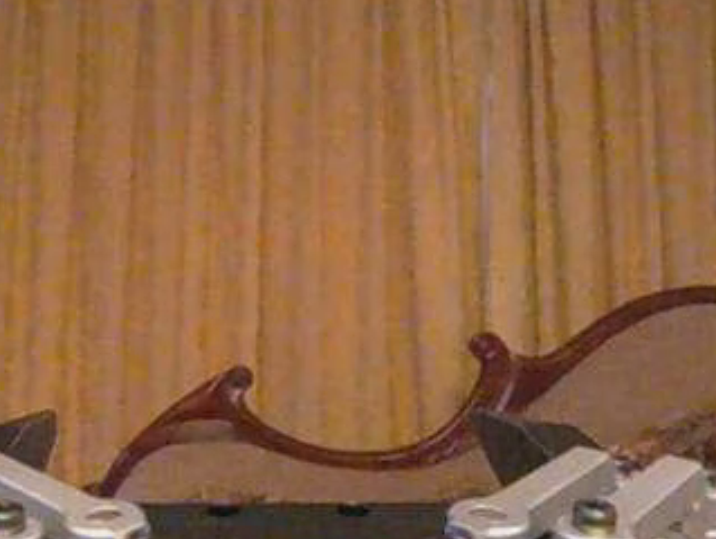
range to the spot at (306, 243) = 2.5 meters
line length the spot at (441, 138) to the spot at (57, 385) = 1.3 meters
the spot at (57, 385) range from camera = 2.4 meters
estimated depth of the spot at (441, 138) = 2.6 meters
